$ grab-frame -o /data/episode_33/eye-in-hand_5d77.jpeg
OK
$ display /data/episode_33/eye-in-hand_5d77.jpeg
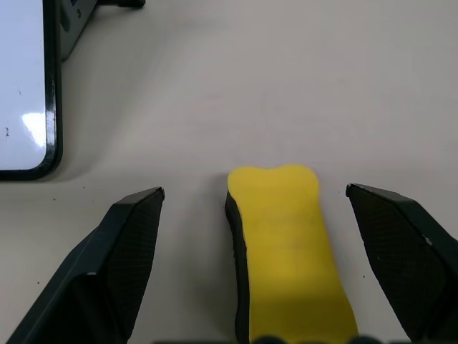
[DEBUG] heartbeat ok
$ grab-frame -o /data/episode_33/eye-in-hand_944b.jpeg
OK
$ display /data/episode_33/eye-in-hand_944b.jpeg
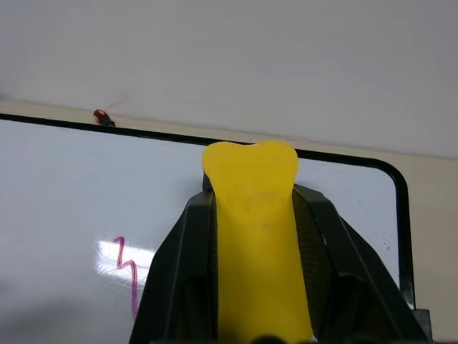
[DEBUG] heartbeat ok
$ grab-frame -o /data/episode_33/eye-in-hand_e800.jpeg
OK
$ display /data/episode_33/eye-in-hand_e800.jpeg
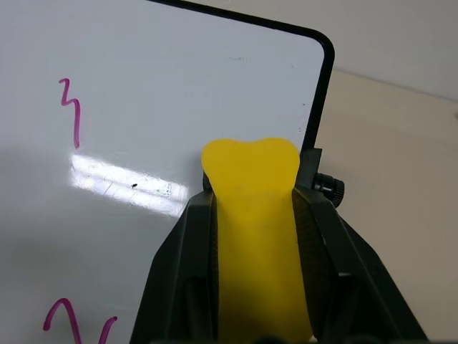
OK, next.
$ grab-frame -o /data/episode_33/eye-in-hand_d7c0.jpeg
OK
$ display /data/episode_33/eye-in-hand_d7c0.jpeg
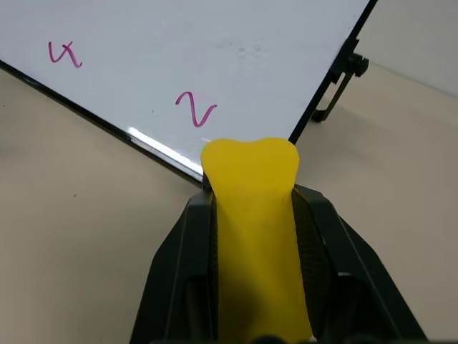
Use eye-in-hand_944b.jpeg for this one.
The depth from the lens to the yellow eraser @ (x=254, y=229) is 9.3 cm.
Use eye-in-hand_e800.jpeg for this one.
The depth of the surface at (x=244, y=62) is 14.7 cm.
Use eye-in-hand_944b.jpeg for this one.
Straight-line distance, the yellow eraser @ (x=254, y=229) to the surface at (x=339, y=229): 3.0 cm.
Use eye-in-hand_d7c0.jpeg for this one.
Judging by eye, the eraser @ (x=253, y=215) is 9.4 cm from the camera.
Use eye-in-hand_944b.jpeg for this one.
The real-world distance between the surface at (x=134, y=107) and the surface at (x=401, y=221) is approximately 17.1 cm.
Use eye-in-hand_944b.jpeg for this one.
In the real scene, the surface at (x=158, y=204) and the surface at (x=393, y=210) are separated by 10.7 cm, point to point.
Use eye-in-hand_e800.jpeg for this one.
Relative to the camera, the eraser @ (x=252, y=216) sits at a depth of 9.4 cm.
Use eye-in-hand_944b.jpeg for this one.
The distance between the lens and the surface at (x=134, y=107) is 19.5 cm.
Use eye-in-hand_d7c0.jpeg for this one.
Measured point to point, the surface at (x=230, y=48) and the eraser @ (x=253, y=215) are 15.4 cm apart.
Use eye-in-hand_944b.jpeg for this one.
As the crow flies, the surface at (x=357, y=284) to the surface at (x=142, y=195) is 10.9 cm.
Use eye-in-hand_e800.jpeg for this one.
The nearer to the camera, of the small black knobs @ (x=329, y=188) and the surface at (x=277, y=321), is the surface at (x=277, y=321).
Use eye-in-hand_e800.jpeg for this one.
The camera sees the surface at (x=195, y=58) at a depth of 14.8 cm.
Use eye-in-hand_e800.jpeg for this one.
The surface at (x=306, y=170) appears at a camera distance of 12.4 cm.
